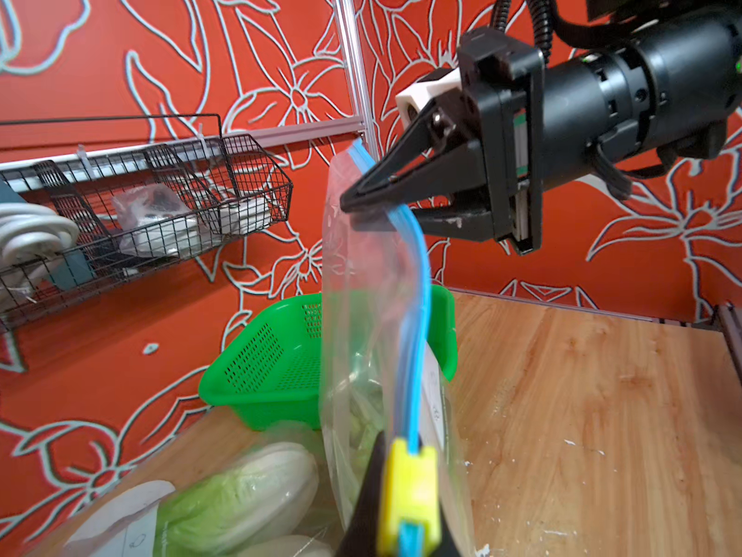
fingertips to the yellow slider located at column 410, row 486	2.6 centimeters
